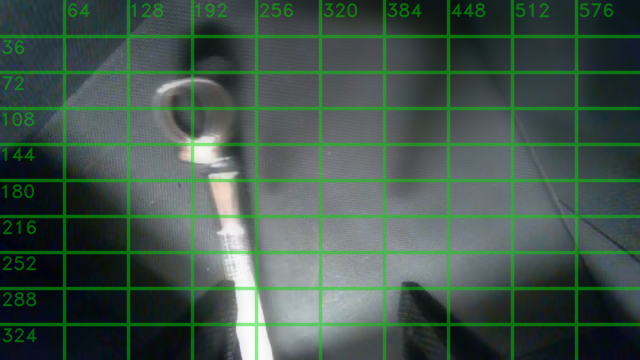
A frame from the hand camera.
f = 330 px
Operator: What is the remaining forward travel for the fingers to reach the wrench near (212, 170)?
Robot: 0.028 m from the fingertips.
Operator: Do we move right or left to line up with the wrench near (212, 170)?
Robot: Confirmed: left.
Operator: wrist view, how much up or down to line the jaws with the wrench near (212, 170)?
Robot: 0.029 m up relative to the gripper axis.
